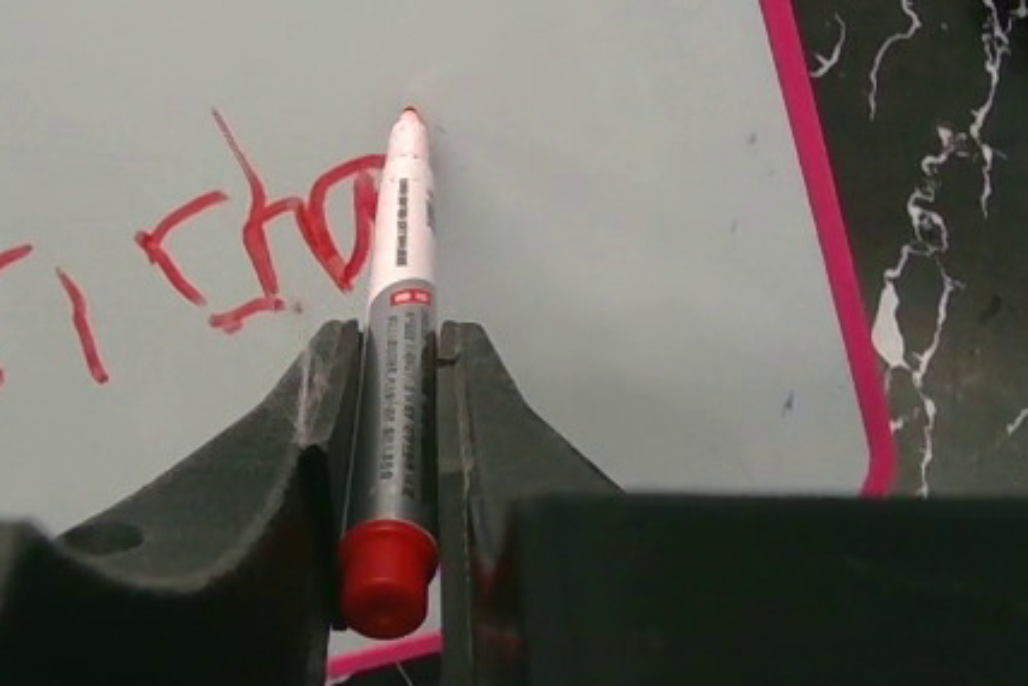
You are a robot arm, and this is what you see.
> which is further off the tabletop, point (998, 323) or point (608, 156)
point (608, 156)
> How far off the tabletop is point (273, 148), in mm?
131
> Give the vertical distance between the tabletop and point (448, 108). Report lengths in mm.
128
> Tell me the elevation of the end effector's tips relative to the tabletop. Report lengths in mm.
171
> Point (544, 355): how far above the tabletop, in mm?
79
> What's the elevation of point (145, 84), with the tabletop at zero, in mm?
148
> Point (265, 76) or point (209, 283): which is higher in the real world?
point (265, 76)
